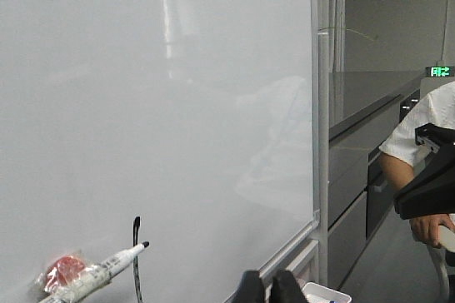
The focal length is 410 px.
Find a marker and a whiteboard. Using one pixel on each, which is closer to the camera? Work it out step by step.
Marker: pixel (97, 275), depth: about 31.8 cm
Whiteboard: pixel (162, 111), depth: about 35.9 cm
Compare the depths: 31.8 < 35.9
Answer: marker
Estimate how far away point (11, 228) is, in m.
0.26
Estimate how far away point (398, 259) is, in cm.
223.1
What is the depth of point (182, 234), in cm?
40.5
